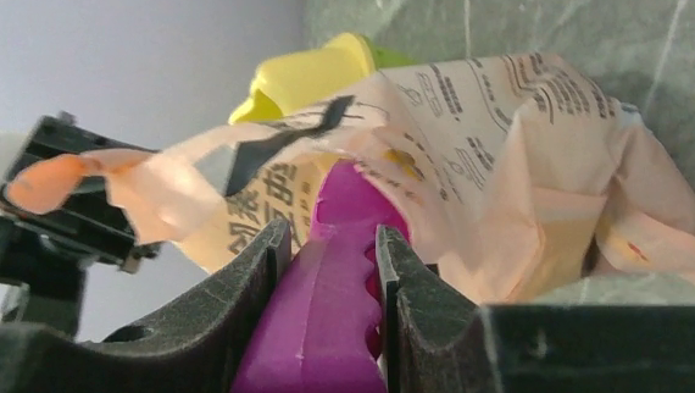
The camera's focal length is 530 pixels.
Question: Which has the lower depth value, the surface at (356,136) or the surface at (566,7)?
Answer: It looks like the surface at (356,136) is nearer.

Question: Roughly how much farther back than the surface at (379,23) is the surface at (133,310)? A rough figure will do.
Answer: 26 cm more distance.

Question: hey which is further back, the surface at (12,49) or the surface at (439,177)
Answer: The surface at (12,49) is more distant.

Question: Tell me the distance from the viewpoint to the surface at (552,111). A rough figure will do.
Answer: Close to 23 cm.

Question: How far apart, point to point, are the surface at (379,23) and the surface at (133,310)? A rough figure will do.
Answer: About 59 cm.

